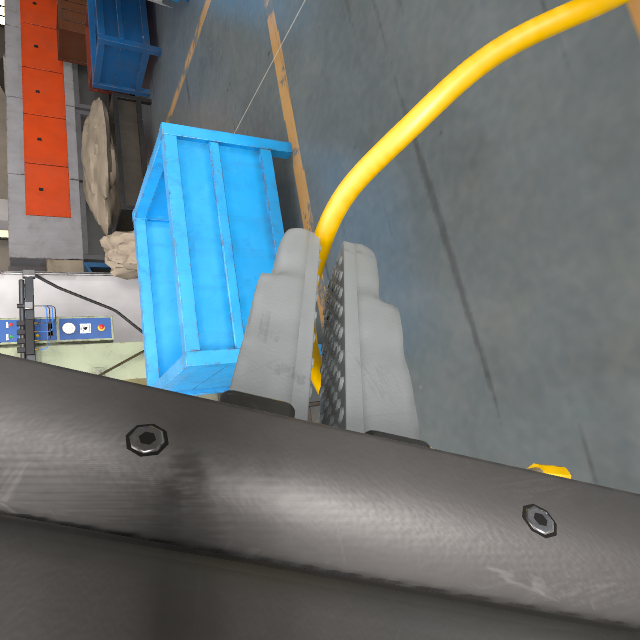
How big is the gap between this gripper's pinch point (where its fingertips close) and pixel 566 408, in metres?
1.640

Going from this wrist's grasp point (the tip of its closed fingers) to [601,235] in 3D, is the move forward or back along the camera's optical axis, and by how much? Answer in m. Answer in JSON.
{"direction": "forward", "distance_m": 1.305}

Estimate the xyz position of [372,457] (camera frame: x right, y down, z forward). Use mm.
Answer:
(7, 18, 66)

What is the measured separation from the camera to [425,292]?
212.4 cm

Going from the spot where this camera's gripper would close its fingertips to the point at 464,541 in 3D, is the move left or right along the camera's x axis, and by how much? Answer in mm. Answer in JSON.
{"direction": "right", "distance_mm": 16}

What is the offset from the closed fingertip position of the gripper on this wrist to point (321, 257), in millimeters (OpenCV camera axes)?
(0, -2, -5)

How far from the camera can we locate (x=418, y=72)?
2124mm

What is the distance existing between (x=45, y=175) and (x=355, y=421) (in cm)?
925.8

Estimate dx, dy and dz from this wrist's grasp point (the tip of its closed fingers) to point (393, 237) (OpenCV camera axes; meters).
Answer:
(0.336, -0.362, 2.152)

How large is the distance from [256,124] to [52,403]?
3.912 m

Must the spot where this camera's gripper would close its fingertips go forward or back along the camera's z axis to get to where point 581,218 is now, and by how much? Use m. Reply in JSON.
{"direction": "forward", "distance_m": 1.357}

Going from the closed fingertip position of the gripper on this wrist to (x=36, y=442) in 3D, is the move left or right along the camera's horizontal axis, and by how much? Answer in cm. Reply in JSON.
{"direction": "left", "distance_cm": 3.2}

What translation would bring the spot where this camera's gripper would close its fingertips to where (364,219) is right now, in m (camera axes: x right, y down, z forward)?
(0.221, -0.484, 2.350)

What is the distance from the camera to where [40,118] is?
816.1cm

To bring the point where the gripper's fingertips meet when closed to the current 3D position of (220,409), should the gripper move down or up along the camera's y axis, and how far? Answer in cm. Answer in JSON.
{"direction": "down", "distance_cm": 2.8}

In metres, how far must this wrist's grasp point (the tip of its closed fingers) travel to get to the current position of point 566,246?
1.610

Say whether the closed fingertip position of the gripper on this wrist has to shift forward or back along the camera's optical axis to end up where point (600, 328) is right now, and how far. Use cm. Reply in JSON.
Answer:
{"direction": "forward", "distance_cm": 131.6}

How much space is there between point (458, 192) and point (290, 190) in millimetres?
1501

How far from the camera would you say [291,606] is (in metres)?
0.047

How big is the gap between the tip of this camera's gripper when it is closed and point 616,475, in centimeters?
160.9
